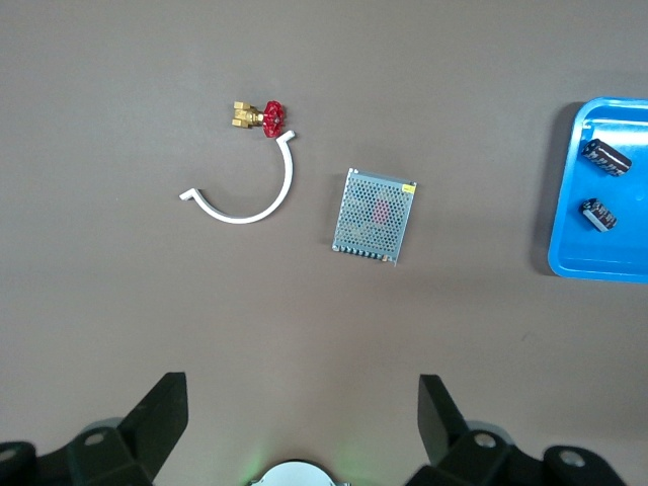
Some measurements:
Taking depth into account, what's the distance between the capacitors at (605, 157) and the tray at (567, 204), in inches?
3.2 in
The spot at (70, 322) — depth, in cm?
66.8 cm
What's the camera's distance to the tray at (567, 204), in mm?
571 mm
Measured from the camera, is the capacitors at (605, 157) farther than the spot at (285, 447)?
No
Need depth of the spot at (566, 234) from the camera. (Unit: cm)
61.1 cm
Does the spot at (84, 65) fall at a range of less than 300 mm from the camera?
No
